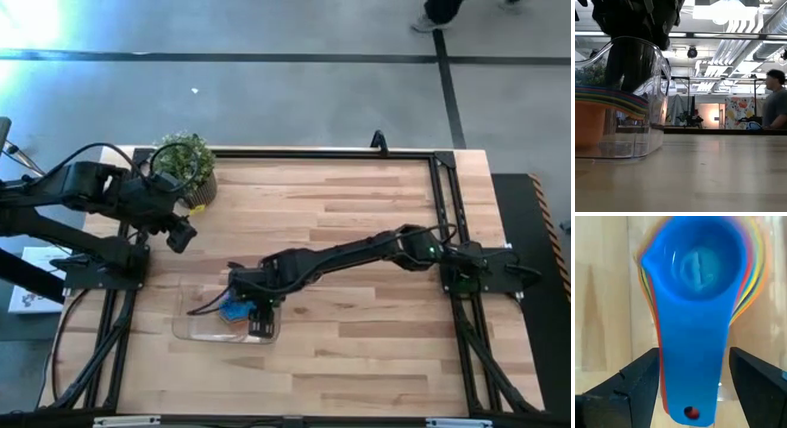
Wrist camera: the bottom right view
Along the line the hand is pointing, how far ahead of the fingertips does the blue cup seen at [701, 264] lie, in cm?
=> 1.0 centimetres.
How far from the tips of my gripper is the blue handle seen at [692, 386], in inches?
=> 0.7 inches.
